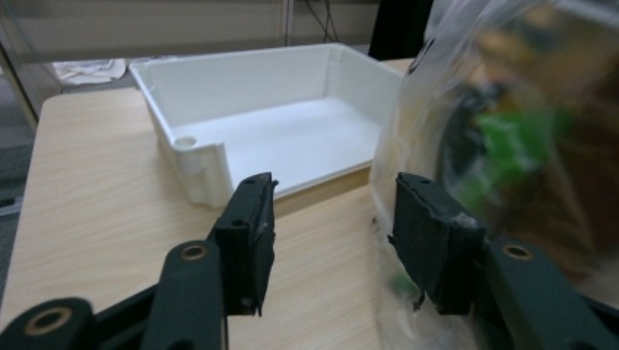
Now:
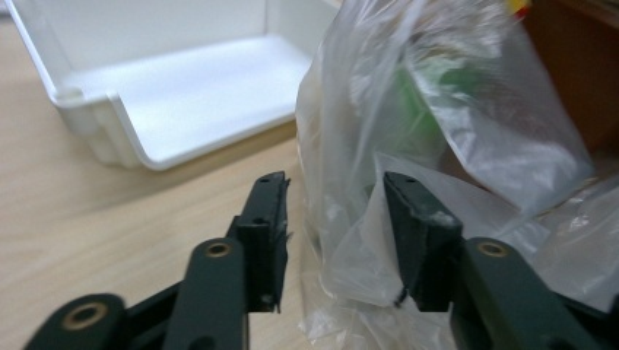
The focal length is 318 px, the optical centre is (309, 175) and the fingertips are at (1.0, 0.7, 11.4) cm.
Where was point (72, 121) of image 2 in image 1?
[182, 163]
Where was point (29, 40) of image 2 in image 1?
[150, 98]
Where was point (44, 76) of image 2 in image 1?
[165, 126]
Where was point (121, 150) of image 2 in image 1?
[212, 191]
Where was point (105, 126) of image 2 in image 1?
[206, 168]
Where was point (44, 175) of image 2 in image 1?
[145, 211]
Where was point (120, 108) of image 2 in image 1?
[222, 153]
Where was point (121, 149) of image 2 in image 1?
[213, 190]
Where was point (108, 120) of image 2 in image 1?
[210, 163]
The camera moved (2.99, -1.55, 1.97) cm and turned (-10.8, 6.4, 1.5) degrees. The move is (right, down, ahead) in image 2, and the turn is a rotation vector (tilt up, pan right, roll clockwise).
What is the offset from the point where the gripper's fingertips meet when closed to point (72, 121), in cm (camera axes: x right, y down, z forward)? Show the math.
In image 1: (182, 163)
Lens distortion: small
Without the rotation = (182, 163) rotated by (10.8, -6.4, -1.5) degrees = (134, 104)
Disparity in x = 134 - 72 = 62 px
Pixels from centre = 134 - 309 = -175 px
Depth = (focal length * move right - pixels from centre * move ahead) / disparity = (318 * 2.99 - (-175) * 1.97) / 62 = (950.82 - (-344.75)) / 62 = 1295.57 / 62 = 20.9 cm
Right of the camera ~ -15.7 cm
Down from the camera ~ -3.6 cm
From the fingertips = (right, down, depth) - fingertips = (-15.7, -3.6, 20.9) - (1.0, 0.7, 11.4) = (-16.7, -4.3, 9.5) cm
Would closing now pinch that exact spot? no
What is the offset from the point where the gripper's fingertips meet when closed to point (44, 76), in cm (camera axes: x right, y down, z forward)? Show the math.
In image 1: (165, 126)
Lens distortion: small
Without the rotation = (165, 126) rotated by (10.8, -6.4, -1.5) degrees = (109, 62)
Disparity in x = 109 - 44 = 65 px
Pixels from centre = 109 - 309 = -200 px
Depth = (focal length * move right - pixels from centre * move ahead) / disparity = (318 * 2.99 - (-200) * 1.97) / 65 = (950.82 - (-394)) / 65 = 1344.82 / 65 = 20.7 cm
Right of the camera ~ -17.5 cm
Down from the camera ~ -6.5 cm
From the fingertips = (right, down, depth) - fingertips = (-17.5, -6.5, 20.7) - (1.0, 0.7, 11.4) = (-18.5, -7.2, 9.3) cm
Would closing now pinch that exact spot? no
